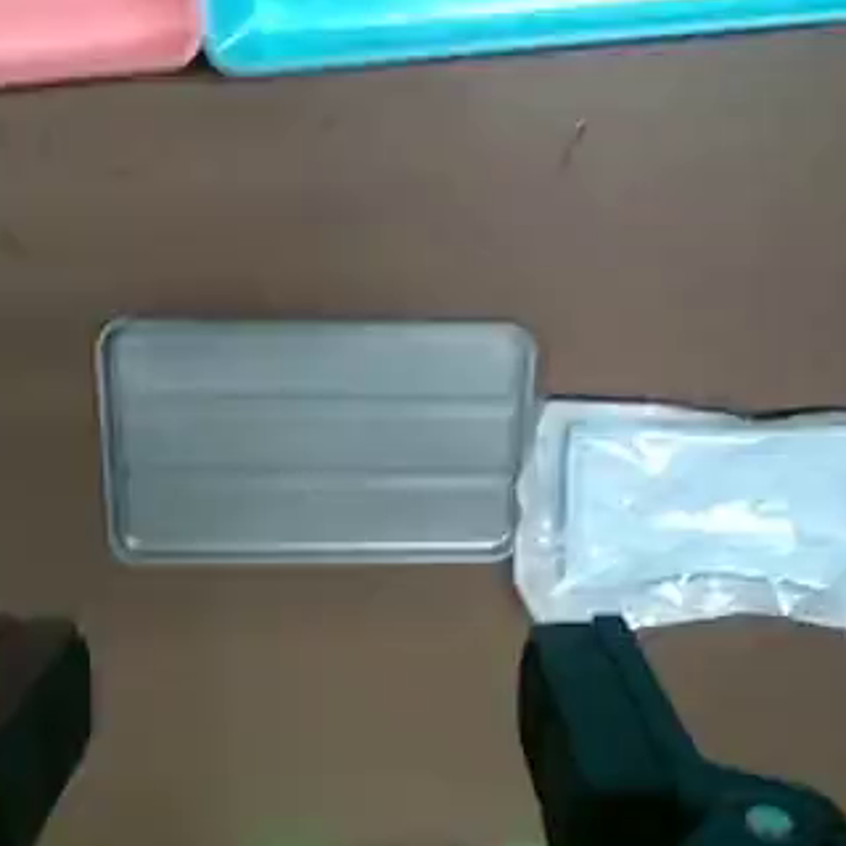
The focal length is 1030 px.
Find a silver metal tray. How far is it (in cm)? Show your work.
Position in the image: (278, 442)
Edges: (104, 441), (524, 441)
Span in pixels = 524 - 104 = 420 px
Physical span ~ 23.5 cm
Distance from the camera = focal length * physical span / span in pixels = 1030 * 23.5 / 420 = 57.6 cm
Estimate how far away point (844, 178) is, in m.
0.534
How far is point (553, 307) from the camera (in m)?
0.554
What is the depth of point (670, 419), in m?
0.557
